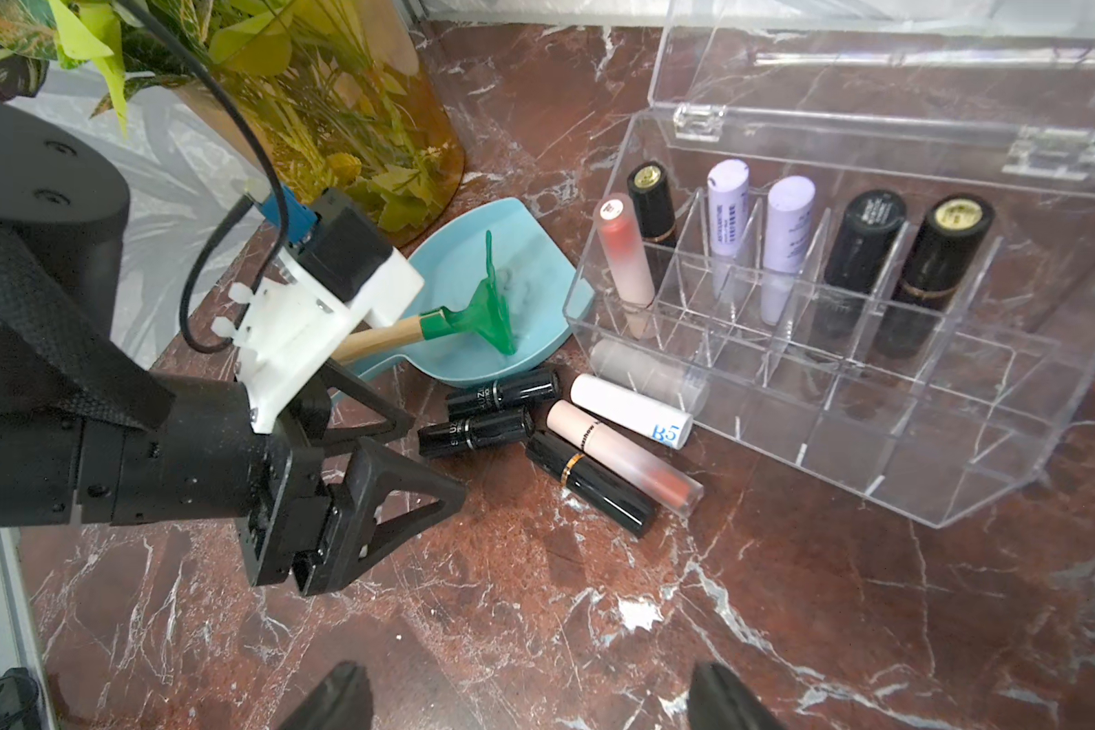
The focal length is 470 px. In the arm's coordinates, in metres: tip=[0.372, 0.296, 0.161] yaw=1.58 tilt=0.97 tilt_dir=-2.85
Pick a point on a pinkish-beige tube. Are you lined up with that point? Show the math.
Pinkish-beige tube: at (635, 466)
Where the gripper would land if lowered vertically: (651, 670)
Error right in the image ≈ 0.005 m, after correcting for the viewing angle (in raw pixels, the point is left of the landing spot)
Error up in the image ≈ 0.088 m
Image right, in the arm's axes = (cos(yaw), sin(yaw)) = (cos(1.58), sin(1.58)) = (-0.009, 1.000)
Image up, in the arm's axes = (-sin(yaw), cos(yaw)) = (-1.000, -0.009)
Move = error right × image right + error up × image up = 0.005 × (-0.009, 1.000) + 0.088 × (-1.000, -0.009) = (-0.088, 0.004) m
New position = tip + move = (0.372, 0.296) + (-0.088, 0.004) = (0.284, 0.300) m
Distance to move = √((-0.088)² + 0.004²) = 0.088 m
Lined up (within 0.02 m)? 0.088 ≥ 0.02, so no
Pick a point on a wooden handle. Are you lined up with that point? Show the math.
Wooden handle: at (411, 331)
Where the gripper would land if lowered vertically: (651, 670)
Error right in the image ≈ -0.134 m
Error up in the image ≈ 0.191 m
Image right, in the arm's axes = (cos(yaw), sin(yaw)) = (cos(1.58), sin(1.58)) = (-0.009, 1.000)
Image up, in the arm's axes = (-sin(yaw), cos(yaw)) = (-1.000, -0.009)
Move = error right × image right + error up × image up = -0.134 × (-0.009, 1.000) + 0.191 × (-1.000, -0.009) = (-0.190, -0.136) m
New position = tip + move = (0.372, 0.296) + (-0.190, -0.136) = (0.182, 0.160) m
Distance to move = √((-0.190)² + (-0.136)²) = 0.234 m
Lined up (within 0.02 m)? 0.234 ≥ 0.02, so no
